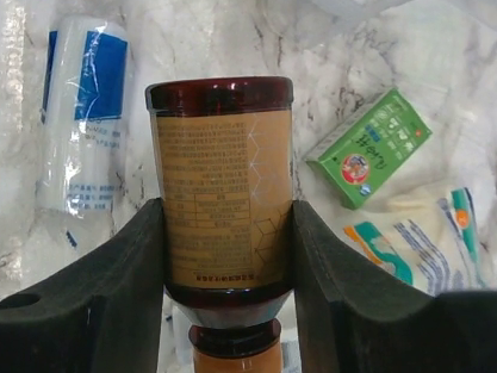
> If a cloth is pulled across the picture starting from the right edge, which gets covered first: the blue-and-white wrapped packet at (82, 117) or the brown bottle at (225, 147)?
The brown bottle
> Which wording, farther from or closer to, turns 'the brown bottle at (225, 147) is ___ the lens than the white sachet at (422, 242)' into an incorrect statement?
Farther from
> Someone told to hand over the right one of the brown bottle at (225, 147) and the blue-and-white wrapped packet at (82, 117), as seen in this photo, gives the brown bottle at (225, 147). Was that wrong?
No
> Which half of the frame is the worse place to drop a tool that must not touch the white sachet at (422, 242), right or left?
Right
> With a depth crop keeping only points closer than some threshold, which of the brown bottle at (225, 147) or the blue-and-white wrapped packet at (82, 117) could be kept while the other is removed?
The brown bottle
